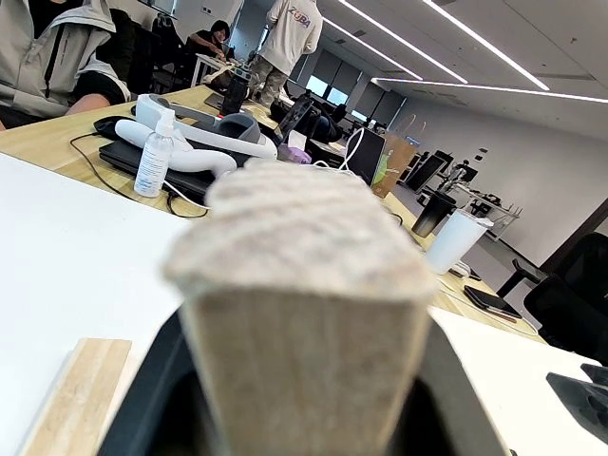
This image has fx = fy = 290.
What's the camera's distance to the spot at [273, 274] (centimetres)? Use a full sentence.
Relative to the camera, the spot at [273, 274] sits at a depth of 5.2 cm.
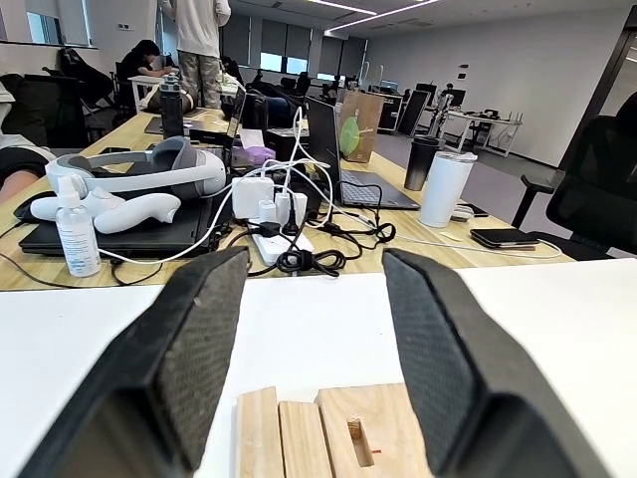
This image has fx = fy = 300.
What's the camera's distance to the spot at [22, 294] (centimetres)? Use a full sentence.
Relative to the camera, the spot at [22, 294] sits at a depth of 36.3 cm.
